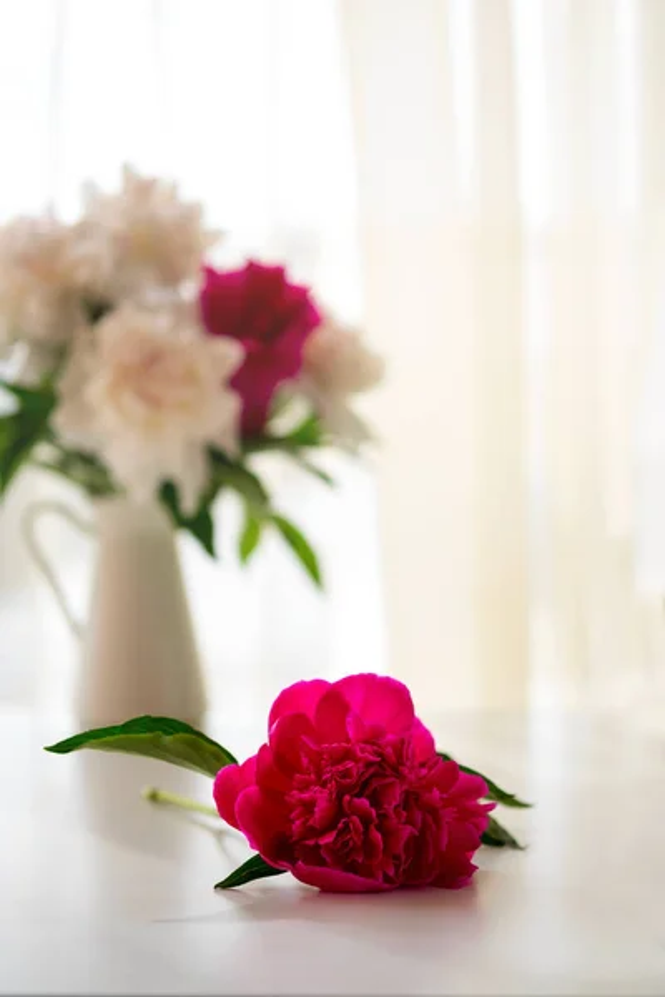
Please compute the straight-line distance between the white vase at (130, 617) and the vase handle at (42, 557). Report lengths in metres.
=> 0.13 metres
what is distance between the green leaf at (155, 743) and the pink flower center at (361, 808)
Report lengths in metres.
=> 0.12 metres
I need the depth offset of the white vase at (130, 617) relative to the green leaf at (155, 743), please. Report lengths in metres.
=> 0.46 metres
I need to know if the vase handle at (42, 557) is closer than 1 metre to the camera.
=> no
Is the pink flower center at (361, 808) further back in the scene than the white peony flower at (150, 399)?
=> no
